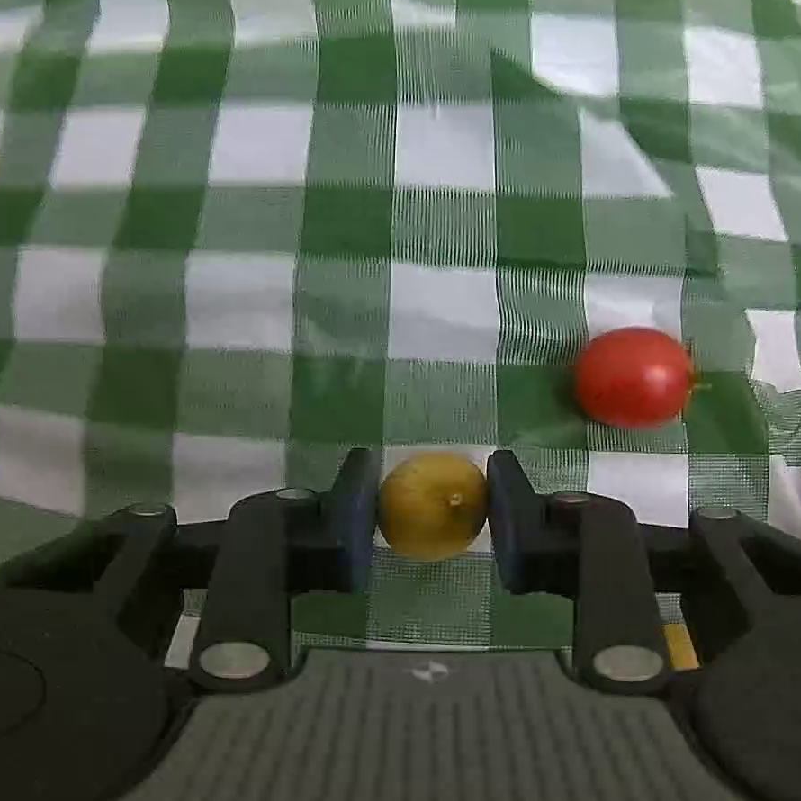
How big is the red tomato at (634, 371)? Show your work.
Actual size ≈ 2.9 cm
Endpoints: (632, 327), (637, 429)
Apparent size = √((637 - 632)² + (429 - 327)²) = 102 px
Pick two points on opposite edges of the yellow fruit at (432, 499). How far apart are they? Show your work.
Actual size ≈ 2.2 cm
Endpoints: (432, 450), (432, 562)
Apparent size = 562 - 450 = 112 px
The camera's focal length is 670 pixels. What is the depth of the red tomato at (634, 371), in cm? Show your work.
Distance from the camera = focal length · actual size / apparent size = 670 · 2.9 / 102 = 19.0 cm
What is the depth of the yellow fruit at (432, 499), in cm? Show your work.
Distance from the camera = focal length · actual size / apparent size = 670 · 2.2 / 112 = 13.2 cm
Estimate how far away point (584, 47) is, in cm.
23.4
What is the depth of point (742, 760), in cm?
4.2
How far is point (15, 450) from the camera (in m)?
0.17
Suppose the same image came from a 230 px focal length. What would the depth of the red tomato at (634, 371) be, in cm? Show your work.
Distance from the camera = focal length · actual size / apparent size = 230 · 2.9 / 102 = 6.5 cm
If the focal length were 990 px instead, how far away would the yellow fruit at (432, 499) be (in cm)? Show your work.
Distance from the camera = focal length · actual size / apparent size = 990 · 2.2 / 112 = 19.4 cm
